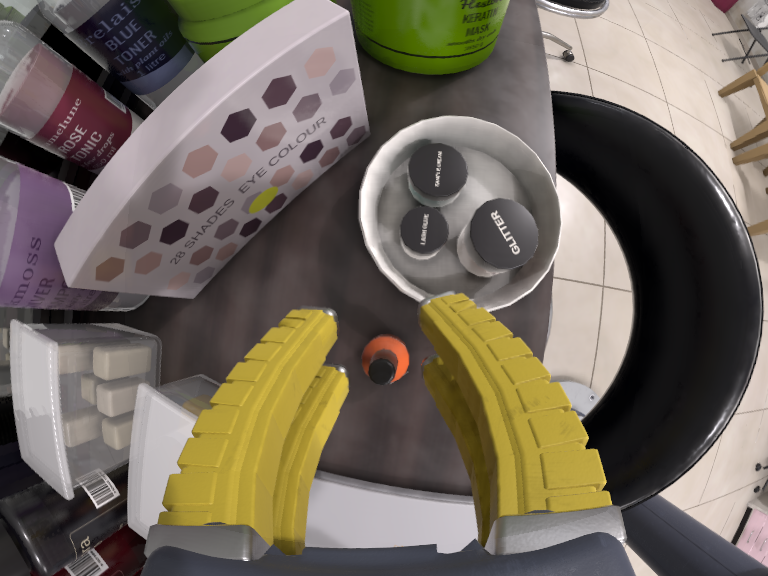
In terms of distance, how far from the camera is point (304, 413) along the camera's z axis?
4.76 inches

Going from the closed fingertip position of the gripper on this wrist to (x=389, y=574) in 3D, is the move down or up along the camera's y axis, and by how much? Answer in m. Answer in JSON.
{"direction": "down", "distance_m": 0.019}

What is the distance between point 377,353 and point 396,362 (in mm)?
12

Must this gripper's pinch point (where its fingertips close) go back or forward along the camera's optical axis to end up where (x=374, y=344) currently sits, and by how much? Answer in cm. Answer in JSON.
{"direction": "forward", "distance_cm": 6.1}

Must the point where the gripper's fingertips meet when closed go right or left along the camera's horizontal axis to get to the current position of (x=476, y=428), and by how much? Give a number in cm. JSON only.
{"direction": "right", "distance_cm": 3.3}

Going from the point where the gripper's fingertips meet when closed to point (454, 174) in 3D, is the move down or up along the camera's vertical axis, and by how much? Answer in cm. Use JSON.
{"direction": "up", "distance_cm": 10.4}

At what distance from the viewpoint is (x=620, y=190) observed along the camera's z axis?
28.3cm

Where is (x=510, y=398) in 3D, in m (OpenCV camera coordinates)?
(0.032, 0.028, 0.077)

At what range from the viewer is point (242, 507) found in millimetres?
55

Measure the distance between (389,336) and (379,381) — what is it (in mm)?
50

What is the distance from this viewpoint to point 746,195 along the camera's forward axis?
1.160 metres

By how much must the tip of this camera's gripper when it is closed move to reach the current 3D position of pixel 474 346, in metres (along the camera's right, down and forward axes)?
(0.030, -0.009, -0.044)

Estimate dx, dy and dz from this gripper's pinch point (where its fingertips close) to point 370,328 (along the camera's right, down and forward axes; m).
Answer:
(-0.009, 0.002, 0.092)

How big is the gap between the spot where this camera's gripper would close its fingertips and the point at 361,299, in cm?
9.7

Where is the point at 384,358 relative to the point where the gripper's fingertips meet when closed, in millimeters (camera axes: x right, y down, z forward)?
(1, 9, 23)

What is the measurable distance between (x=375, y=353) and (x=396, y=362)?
0.60 inches

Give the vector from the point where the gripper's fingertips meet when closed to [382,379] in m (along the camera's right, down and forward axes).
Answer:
(0.000, 0.019, 0.020)

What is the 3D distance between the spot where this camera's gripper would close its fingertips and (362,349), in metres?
0.094

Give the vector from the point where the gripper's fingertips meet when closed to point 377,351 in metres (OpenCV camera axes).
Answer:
(-0.003, 0.011, 0.052)

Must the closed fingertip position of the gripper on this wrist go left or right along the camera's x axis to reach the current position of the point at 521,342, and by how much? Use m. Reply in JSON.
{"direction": "right", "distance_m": 0.044}
